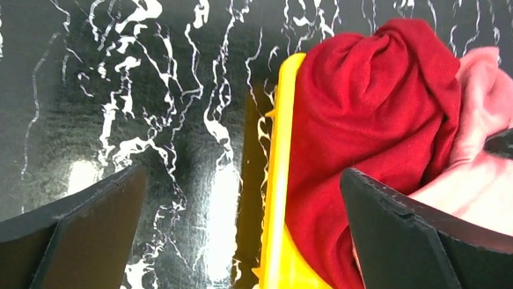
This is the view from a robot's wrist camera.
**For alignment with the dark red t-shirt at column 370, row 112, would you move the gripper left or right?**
The side of the gripper that the dark red t-shirt at column 370, row 112 is on is the right.

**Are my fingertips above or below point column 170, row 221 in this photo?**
In the photo, the fingertips are above point column 170, row 221.

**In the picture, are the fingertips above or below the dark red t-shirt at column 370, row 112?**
The fingertips appear below the dark red t-shirt at column 370, row 112 in the picture.

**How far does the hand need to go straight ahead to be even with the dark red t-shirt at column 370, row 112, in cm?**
Depth-wise, along the approach, the dark red t-shirt at column 370, row 112 lies in front of the fingers by 11.8cm.

